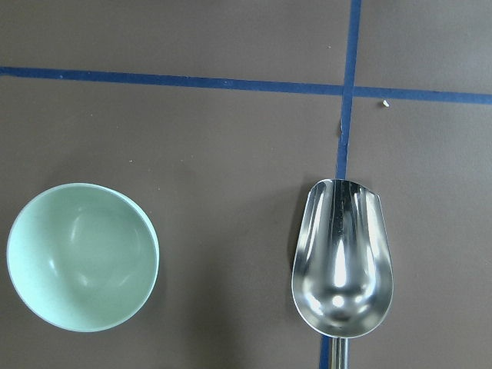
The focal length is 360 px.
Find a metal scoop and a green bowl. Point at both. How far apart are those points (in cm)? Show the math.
Metal scoop: at (342, 273), depth ≈ 34.8 cm
Green bowl: at (82, 246), depth ≈ 36.6 cm
Offset across the image ≈ 26.4 cm
Depth offset = 36.6 − 34.8 = 1.8 cm
Total distance = √(offset across the image² + depth offset²) = √(26.4² + 1.8²) = 26.5 cm
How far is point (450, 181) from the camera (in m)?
0.36
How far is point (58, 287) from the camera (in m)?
0.35
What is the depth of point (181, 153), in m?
0.36
